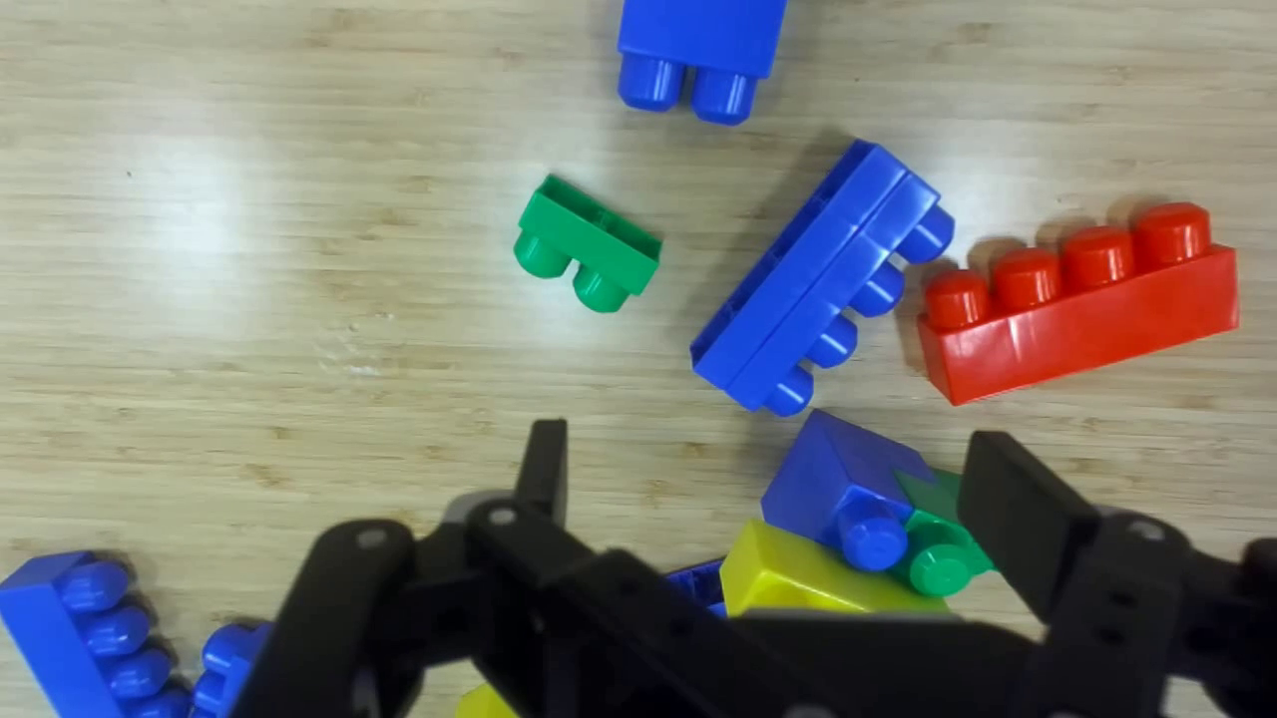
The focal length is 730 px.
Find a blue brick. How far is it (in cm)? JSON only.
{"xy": [711, 36], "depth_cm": 29.0}
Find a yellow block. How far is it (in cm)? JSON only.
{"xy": [782, 571], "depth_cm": 28.7}
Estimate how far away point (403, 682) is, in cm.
10.9
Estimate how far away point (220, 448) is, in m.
0.400
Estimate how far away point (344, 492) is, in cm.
40.9
